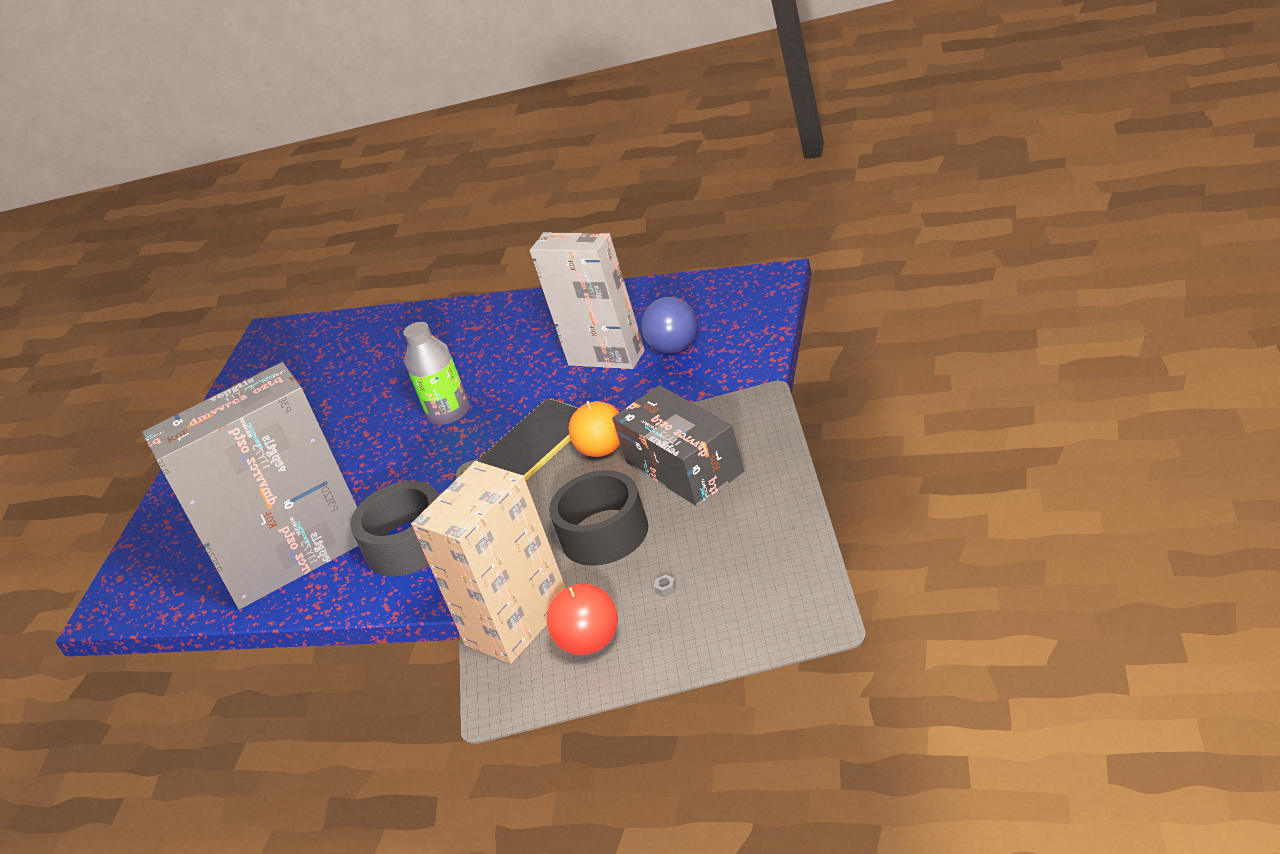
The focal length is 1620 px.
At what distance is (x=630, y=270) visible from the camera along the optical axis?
10.787ft

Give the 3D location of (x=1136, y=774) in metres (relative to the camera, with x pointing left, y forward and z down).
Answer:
(-0.626, 2.041, 0.438)

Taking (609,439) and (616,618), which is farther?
(609,439)

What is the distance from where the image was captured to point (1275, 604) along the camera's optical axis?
2200 mm

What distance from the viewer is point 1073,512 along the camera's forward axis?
243.4 centimetres

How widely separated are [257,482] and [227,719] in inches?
37.80

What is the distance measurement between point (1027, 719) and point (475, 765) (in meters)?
0.78

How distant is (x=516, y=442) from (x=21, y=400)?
201.8 centimetres

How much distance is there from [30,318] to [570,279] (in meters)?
2.33

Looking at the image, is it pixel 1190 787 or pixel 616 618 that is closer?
pixel 616 618

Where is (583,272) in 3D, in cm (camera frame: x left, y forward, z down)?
(6.5, 186.0, -17.7)

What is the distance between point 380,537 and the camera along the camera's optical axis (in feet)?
5.63

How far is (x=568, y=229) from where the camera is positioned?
11.423 ft

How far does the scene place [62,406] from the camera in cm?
342.0

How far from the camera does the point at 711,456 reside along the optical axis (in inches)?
66.34

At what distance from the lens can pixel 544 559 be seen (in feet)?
5.21
